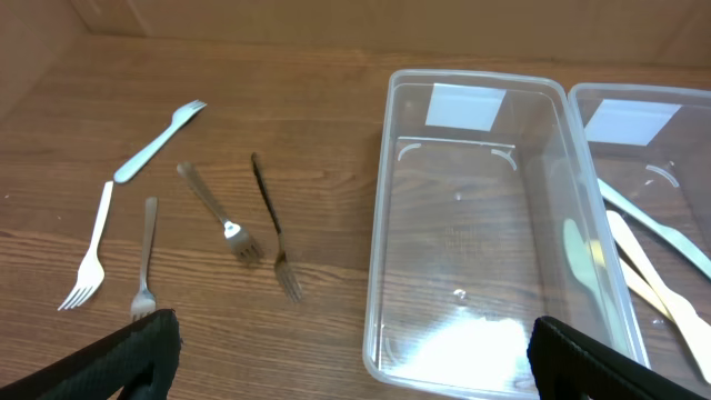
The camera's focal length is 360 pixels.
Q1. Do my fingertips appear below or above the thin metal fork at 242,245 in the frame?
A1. The fingertips appear below the thin metal fork at 242,245 in the frame.

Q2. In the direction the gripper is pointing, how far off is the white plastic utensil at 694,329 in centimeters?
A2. Something like 17.6 cm.

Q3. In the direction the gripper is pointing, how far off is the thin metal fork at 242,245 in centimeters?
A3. Something like 26.0 cm.

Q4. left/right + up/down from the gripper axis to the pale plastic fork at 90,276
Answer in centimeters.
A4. Go 27.9 cm left and 16.3 cm down.

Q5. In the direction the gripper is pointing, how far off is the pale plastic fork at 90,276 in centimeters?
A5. Something like 23.0 cm.

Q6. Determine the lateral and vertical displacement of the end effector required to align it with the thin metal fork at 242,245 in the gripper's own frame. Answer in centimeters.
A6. It's 12.4 cm left and 14.3 cm down.

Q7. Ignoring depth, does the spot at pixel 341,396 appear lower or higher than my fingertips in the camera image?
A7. In the camera image, the spot at pixel 341,396 appears lower than the fingertips.

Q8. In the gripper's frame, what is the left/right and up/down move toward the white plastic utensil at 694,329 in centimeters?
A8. Roughly 31.5 cm right and 18.1 cm down.

